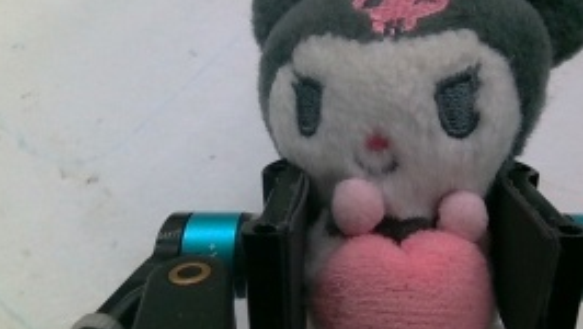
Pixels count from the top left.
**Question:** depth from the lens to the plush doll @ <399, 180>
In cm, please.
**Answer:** The camera is 8.4 centimeters from the plush doll @ <399, 180>.

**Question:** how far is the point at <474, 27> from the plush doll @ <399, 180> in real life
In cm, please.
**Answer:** Close to 2.9 centimeters.

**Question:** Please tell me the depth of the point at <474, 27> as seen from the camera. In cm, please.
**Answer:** Around 7.7 centimeters.

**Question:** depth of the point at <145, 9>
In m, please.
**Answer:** It's 0.284 meters away.

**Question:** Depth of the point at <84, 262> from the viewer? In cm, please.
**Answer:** Its depth is about 22.0 centimeters.

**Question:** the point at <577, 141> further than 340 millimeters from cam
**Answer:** Nope

